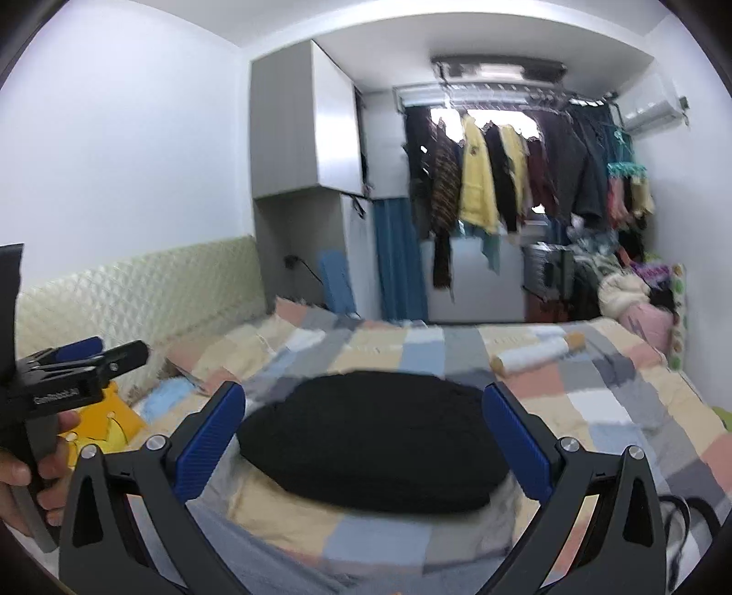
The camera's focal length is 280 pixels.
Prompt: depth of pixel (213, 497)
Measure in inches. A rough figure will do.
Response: Approximately 16 in.

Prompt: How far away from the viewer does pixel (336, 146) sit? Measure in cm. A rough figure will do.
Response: 160 cm or so.

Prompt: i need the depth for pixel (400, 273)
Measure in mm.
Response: It's roughly 2532 mm from the lens.

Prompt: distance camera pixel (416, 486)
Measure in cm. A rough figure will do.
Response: Approximately 35 cm.

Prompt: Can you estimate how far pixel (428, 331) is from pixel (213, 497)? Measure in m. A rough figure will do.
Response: It's about 1.03 m.

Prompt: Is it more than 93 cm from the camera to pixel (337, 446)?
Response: No.

